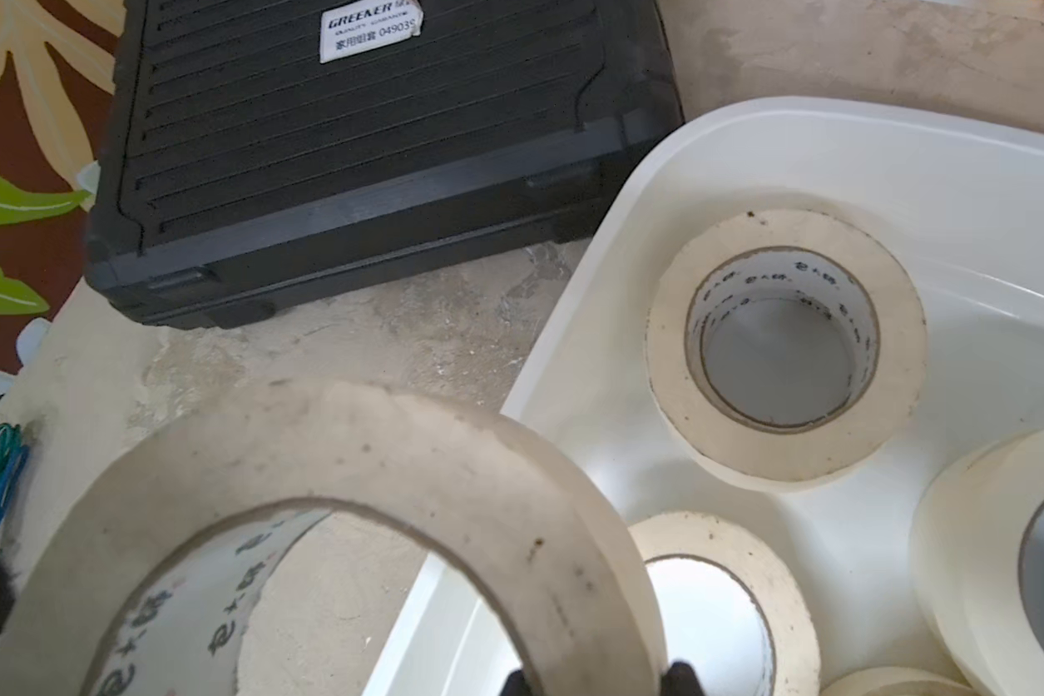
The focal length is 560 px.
> What's the depth to the art tape roll at (785, 344) (cm)? Roughly is fine.
Estimated at 31 cm.
> How wide does the art tape roll at (785, 344) measure (cm)? Roughly is fine.
I'd estimate 12 cm.
